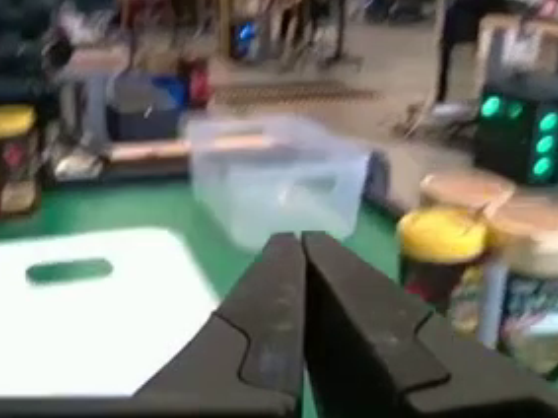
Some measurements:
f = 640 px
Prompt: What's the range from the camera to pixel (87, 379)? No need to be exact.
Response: Close to 0.39 meters.

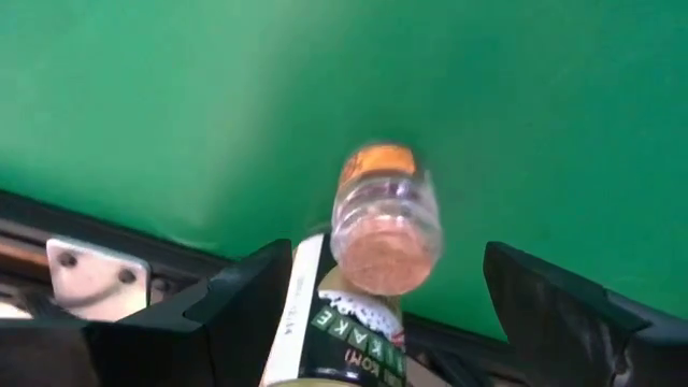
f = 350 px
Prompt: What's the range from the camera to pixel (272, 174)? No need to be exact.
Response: Close to 0.17 meters.

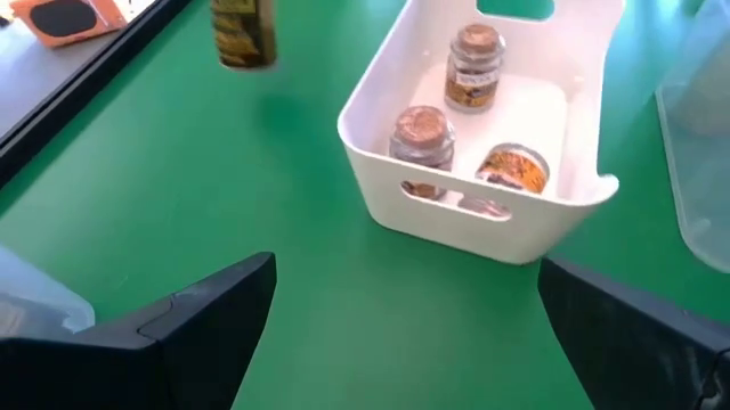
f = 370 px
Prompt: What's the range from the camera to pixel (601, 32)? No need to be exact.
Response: Close to 0.25 meters.

